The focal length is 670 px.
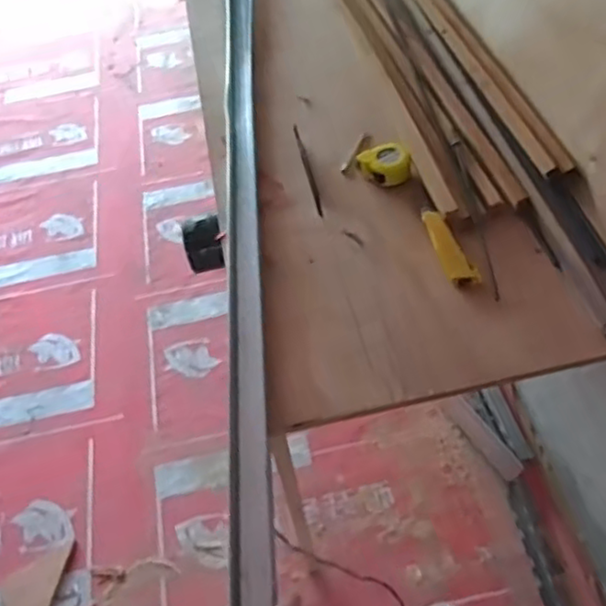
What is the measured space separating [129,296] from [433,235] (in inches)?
55.57

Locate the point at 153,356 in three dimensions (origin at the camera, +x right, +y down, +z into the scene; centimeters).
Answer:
(-44.7, 16.0, 201.1)

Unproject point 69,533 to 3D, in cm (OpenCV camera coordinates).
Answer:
(-59.2, 58.1, 173.0)

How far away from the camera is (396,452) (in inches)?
69.47

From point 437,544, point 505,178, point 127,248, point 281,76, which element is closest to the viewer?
point 505,178

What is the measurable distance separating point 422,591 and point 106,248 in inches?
59.03

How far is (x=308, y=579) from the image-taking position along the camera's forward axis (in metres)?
1.59

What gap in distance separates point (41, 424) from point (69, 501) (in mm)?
269

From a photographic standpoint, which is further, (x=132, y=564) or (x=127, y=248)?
(x=127, y=248)

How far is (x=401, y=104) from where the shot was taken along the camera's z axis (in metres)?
1.14

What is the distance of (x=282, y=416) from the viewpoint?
83.4cm

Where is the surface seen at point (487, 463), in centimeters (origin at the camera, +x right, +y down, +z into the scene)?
(46.1, 40.0, 169.0)

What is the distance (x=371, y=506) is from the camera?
66.66 inches

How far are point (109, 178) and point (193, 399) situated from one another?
41.36 inches

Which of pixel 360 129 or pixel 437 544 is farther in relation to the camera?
pixel 437 544

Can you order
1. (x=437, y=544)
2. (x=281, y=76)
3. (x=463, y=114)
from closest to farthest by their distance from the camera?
(x=463, y=114)
(x=281, y=76)
(x=437, y=544)

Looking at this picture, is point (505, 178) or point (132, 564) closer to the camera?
point (505, 178)

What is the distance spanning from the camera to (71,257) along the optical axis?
2.34 metres

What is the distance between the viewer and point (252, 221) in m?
1.03

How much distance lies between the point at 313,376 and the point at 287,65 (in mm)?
684

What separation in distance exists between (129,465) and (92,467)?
10.2cm

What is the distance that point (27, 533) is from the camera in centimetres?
172.9

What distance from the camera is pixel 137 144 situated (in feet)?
8.61
